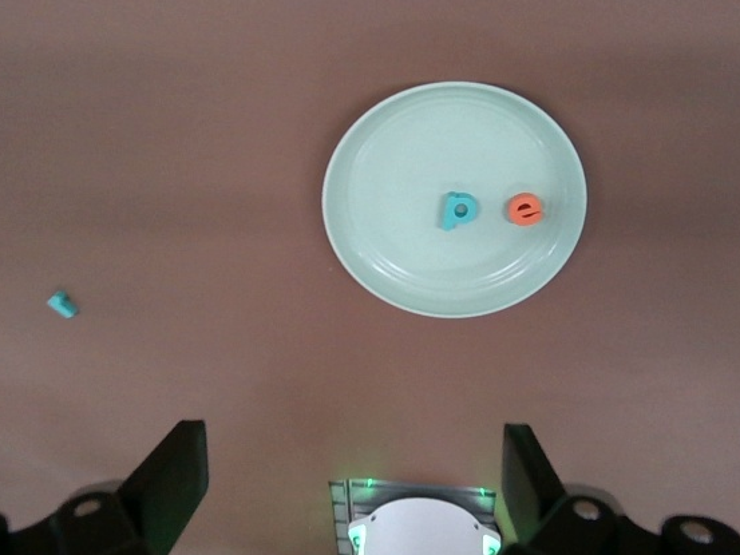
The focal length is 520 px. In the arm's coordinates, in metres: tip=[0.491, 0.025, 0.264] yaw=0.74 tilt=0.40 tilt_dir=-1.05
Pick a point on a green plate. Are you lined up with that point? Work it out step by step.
Green plate: at (436, 139)
Spot straight below the gripper: (406, 156)
Offset right in the image ≈ 0.023 m
Offset up in the image ≈ 0.013 m
Image right, in the arm's axes = (cos(yaw), sin(yaw)) = (cos(0.74), sin(0.74)) = (0.738, 0.674)
Image up, in the arm's axes = (-sin(yaw), cos(yaw)) = (-0.674, 0.738)
Move = offset right · image right + offset up · image up = 0.023 · (0.738, 0.674) + 0.013 · (-0.674, 0.738) = (0.008, 0.025) m
Goal = tip + move = (0.491, 0.025) + (0.008, 0.025) = (0.499, 0.050) m
Distance to move = √(0.008² + 0.025²) = 0.026 m
Lined up (within 0.02 m)? 0.026 ≥ 0.02, so no
